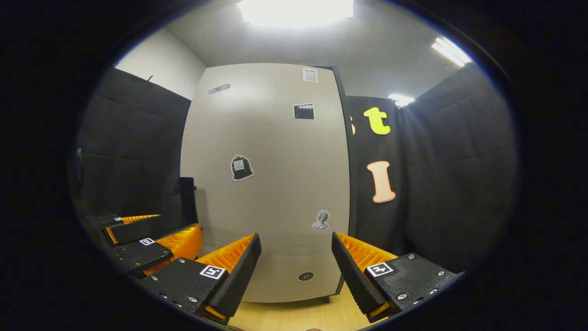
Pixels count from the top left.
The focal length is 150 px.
The real-world distance between the spot at column 254, row 236 and the spot at column 304, row 87 is approximately 13 inches.
The real-world distance between the spot at column 359, row 147 and the spot at column 373, row 123 is approximately 11 inches.
A straight line from the spot at column 280, row 98 to the spot at column 378, row 75 would be 55 inches long.
Relative to the camera, the spot at column 378, row 75 is deeper than the spot at column 254, row 236 by 34 inches.
The range from the camera to the spot at column 373, row 123 is 36 inches.
Looking through the camera, the spot at column 359, row 147 is about 35 inches away.
In this image, the depth of the spot at column 280, row 98 is roughly 10 inches.
